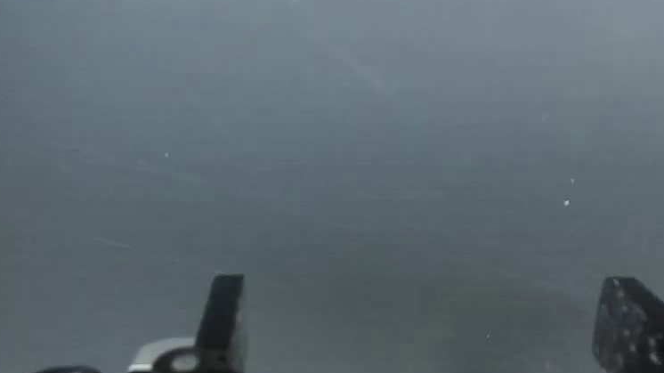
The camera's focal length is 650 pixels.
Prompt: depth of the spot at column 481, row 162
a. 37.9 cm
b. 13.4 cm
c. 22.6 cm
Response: a. 37.9 cm

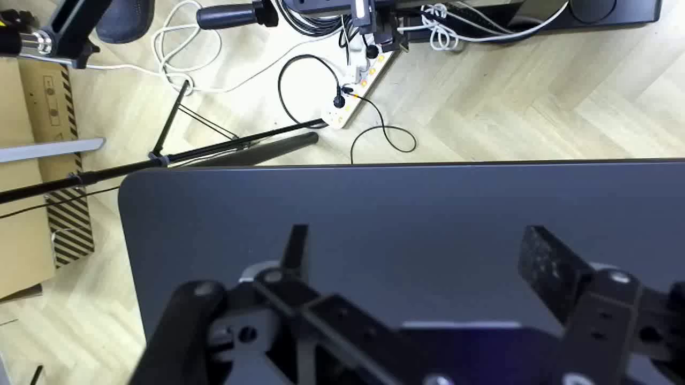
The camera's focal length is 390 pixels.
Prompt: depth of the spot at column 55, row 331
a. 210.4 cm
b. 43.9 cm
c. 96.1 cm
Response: a. 210.4 cm

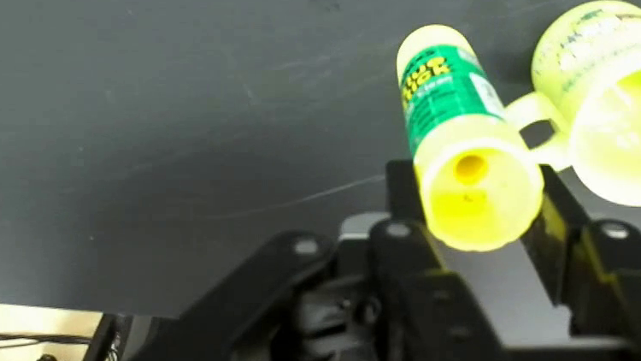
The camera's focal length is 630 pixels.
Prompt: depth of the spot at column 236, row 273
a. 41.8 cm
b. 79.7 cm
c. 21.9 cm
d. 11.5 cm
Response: d. 11.5 cm

